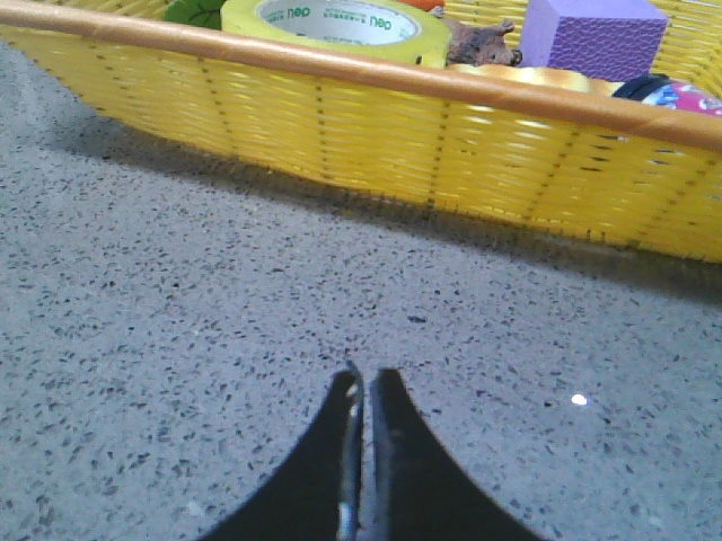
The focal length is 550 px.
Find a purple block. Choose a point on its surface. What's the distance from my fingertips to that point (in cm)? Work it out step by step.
Where the fingertips would meet: pixel (368, 408), depth ≈ 11.7 cm
Purple block: pixel (592, 38), depth ≈ 30.4 cm
Ahead = object depth - fingertip depth = 30.4 - 11.7 = 18.7 cm
Right of the fingertips ≈ 12.3 cm
Down from the fingertips ≈ -15.2 cm
Total distance = √(ahead² + right² + down²) = √(18.7² + 12.3² + (-15.2)²) = 27.1 cm
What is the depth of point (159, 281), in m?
0.191
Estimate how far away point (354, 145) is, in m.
0.214
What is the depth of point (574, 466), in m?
0.150
